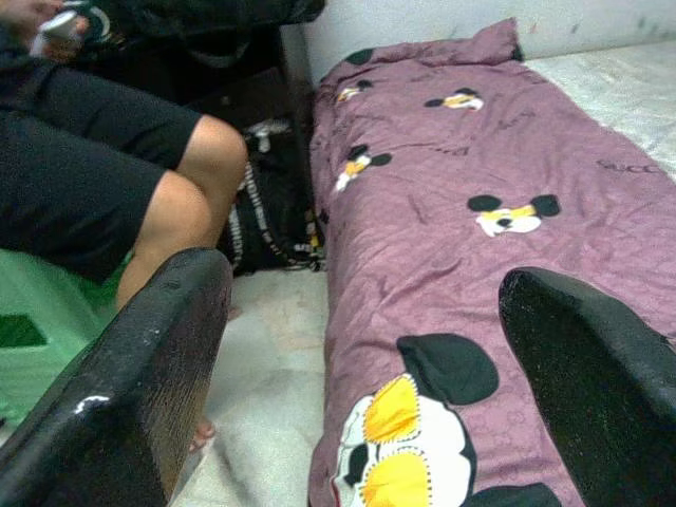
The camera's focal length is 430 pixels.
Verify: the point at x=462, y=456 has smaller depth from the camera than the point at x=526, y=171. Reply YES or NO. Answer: YES
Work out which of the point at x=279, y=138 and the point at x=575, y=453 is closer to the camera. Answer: the point at x=575, y=453
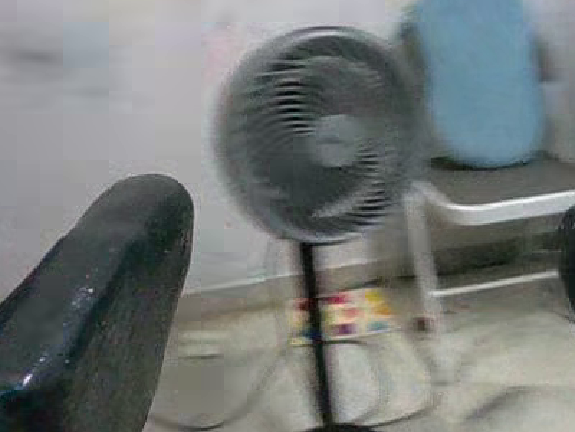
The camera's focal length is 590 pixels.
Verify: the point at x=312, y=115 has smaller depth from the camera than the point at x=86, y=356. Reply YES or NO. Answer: NO
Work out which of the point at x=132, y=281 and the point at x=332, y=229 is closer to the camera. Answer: the point at x=132, y=281
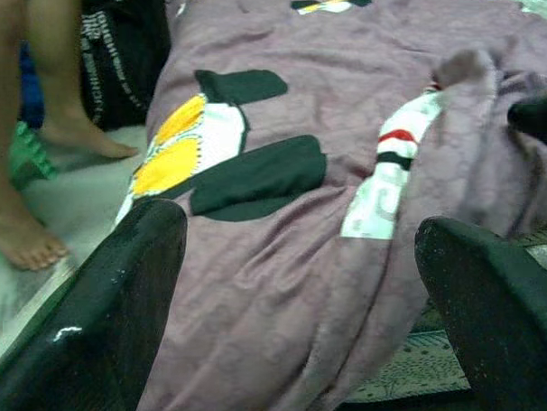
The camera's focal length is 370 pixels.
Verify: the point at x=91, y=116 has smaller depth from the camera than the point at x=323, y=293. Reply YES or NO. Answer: NO
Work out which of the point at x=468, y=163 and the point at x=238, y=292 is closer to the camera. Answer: the point at x=468, y=163
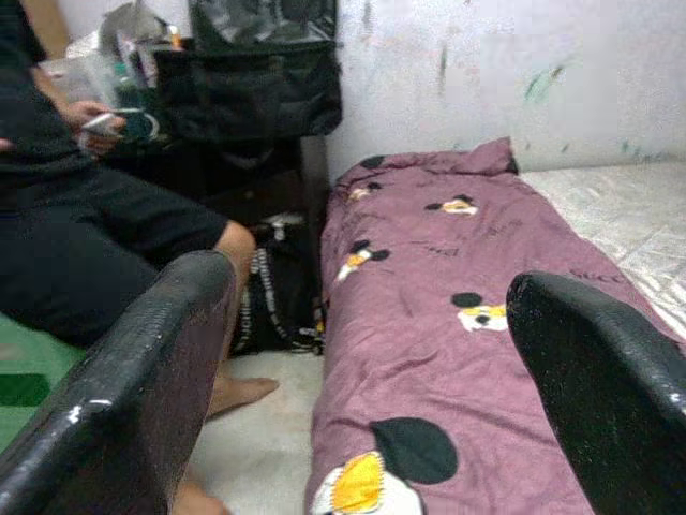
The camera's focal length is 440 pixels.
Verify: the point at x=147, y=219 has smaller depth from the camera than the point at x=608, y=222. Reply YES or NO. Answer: YES
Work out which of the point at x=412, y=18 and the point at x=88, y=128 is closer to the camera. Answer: the point at x=88, y=128
